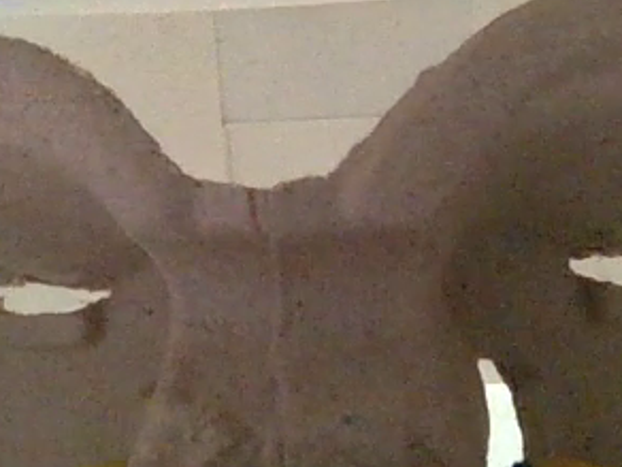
How much distance separates the camera from the brown pulp cup carrier seen at (288,316)?
[A] 23.3 centimeters [B] 6.8 centimeters [C] 12.6 centimeters [D] 3.6 centimeters
B
Nearer to camera: point (33,451), or point (269,109)?
[A] point (269,109) [B] point (33,451)
B
What's the distance to point (339,312) from the camera position?
[A] 2.2 centimeters [B] 6.8 centimeters [C] 4.6 centimeters [D] 3.2 centimeters
B
What depth would a depth sensor at the camera report for point (316,436)?
[A] 13.4 centimeters [B] 1.6 centimeters [C] 6.5 centimeters [D] 3.2 centimeters
C
